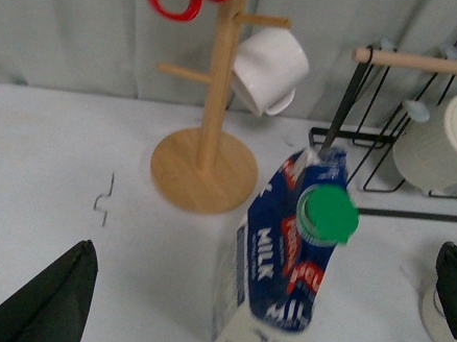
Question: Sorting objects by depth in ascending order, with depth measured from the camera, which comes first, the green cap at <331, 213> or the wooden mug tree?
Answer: The green cap

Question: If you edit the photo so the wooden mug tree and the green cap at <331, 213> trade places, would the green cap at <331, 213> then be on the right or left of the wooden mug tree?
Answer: Left

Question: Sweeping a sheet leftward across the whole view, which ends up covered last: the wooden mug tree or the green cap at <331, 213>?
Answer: The wooden mug tree

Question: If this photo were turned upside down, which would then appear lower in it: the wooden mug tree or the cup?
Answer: The cup

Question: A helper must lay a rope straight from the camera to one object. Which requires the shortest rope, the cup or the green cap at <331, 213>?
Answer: The green cap

